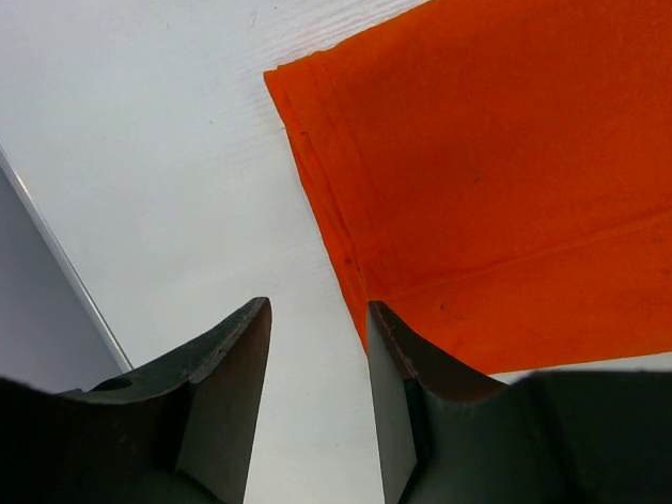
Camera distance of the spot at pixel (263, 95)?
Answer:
21.9 centimeters.
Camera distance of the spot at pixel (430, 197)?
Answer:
21.9 centimeters.
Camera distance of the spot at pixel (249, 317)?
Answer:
12.3 centimeters.
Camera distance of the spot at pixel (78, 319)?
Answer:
33.1 centimeters.
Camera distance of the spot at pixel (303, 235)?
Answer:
24.5 centimeters.
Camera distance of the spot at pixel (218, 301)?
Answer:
27.4 centimeters.
